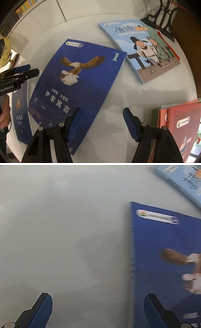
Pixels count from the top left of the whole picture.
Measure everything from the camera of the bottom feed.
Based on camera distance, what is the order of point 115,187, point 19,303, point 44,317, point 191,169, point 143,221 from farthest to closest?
point 191,169 → point 115,187 → point 143,221 → point 19,303 → point 44,317

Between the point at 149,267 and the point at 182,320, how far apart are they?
0.065 meters

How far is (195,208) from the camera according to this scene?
199 millimetres

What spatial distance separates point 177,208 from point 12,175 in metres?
0.241

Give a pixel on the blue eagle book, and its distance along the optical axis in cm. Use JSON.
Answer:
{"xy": [180, 278], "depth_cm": 14.1}

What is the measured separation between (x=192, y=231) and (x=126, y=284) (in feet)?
0.361

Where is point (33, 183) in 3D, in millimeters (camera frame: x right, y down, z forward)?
(-87, -85, 178)

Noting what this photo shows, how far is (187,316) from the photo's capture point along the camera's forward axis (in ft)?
0.408

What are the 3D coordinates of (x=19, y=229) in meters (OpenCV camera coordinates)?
(-0.084, -0.019, 0.146)

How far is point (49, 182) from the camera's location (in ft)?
0.591

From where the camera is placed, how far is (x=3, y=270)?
125mm

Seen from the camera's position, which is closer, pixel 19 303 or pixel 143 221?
pixel 19 303

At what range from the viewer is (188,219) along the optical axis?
17.5cm

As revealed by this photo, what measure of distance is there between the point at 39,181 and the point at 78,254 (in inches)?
4.69

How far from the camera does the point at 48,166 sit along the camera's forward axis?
7.71 inches

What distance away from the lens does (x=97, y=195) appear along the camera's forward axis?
17.8 centimetres

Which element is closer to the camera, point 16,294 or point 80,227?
point 16,294

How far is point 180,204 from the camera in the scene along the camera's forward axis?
7.73 inches
